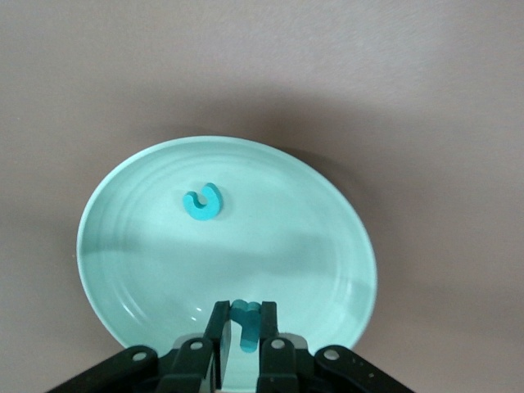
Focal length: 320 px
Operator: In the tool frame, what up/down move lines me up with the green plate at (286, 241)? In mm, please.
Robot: up 29 millimeters
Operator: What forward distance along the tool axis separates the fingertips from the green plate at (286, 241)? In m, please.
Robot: 0.054 meters
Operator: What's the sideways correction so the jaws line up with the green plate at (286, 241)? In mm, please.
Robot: right 25 millimeters
